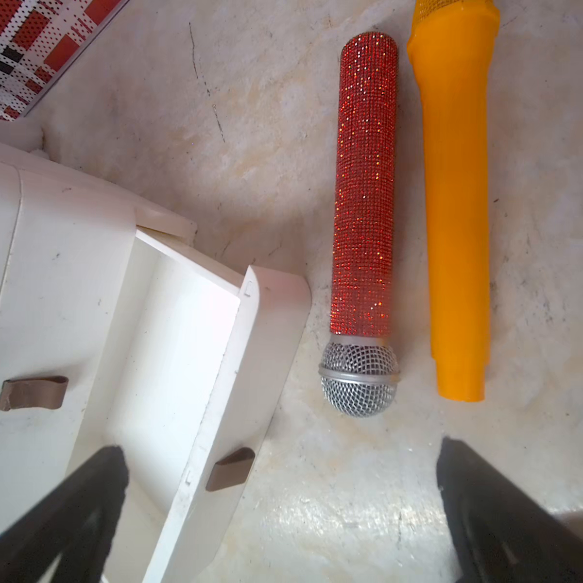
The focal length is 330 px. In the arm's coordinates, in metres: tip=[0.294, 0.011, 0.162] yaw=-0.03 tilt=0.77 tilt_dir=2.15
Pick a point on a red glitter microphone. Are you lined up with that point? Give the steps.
Red glitter microphone: at (360, 363)
Where the gripper would land if lowered vertically: (373, 406)
Offset right in the picture ≈ -0.006 m
Offset up in the picture ≈ 0.023 m
Picture right, in the arm's axes = (cos(yaw), sin(yaw)) = (cos(-0.03), sin(-0.03)) = (1.000, -0.030)
Picture up, in the arm's axes = (-sin(yaw), cos(yaw)) = (0.030, 1.000)
Move = offset right × picture right + offset up × picture up = -0.006 × (1.000, -0.030) + 0.023 × (0.030, 1.000) = (-0.005, 0.023) m
New position = tip + move = (0.294, 0.011) + (-0.005, 0.023) = (0.289, 0.034) m
Length of the move = √((-0.005)² + 0.023²) = 0.024 m
Lined up (within 0.02 m)? 0.024 ≥ 0.02, so no
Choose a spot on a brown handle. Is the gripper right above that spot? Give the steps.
Brown handle: at (40, 391)
Where the gripper would land if lowered vertically: (373, 406)
Offset right in the picture ≈ -0.195 m
Offset up in the picture ≈ 0.002 m
Picture right, in the arm's axes = (cos(yaw), sin(yaw)) = (cos(-0.03), sin(-0.03)) = (1.000, -0.030)
Picture up, in the arm's axes = (-sin(yaw), cos(yaw)) = (0.030, 1.000)
Move = offset right × picture right + offset up × picture up = -0.195 × (1.000, -0.030) + 0.002 × (0.030, 1.000) = (-0.195, 0.008) m
New position = tip + move = (0.294, 0.011) + (-0.195, 0.008) = (0.099, 0.019) m
Length of the move = √((-0.195)² + 0.008²) = 0.195 m
Lined up (within 0.02 m)? 0.195 ≥ 0.02, so no
